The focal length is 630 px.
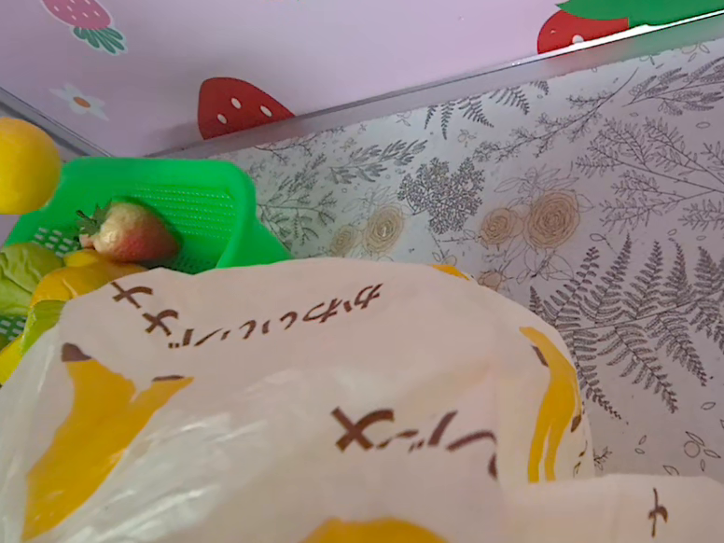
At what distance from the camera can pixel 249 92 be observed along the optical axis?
2.188 ft

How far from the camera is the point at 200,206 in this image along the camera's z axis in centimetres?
56.5

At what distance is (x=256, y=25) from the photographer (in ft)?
1.872

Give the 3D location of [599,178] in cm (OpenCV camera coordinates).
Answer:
(15.4, -5.6, 38.1)

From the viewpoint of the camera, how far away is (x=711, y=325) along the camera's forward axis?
0.987 ft

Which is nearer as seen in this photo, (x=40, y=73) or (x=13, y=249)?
(x=13, y=249)

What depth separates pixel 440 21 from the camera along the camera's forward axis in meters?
0.489

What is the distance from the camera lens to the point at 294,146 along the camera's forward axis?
0.625 meters

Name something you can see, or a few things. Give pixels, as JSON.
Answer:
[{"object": "bag film", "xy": [315, 473]}]

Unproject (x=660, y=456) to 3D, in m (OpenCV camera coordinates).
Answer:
(0.150, 0.087, 0.295)

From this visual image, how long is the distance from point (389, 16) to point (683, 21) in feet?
0.746

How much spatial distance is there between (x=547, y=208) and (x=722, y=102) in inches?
4.87

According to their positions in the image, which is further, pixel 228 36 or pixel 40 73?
pixel 40 73

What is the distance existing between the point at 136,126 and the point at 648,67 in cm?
61.7

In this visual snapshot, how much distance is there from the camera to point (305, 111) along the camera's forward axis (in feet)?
2.178

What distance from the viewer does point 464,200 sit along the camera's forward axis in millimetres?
452

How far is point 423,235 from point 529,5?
0.586 feet

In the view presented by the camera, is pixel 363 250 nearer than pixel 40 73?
Yes
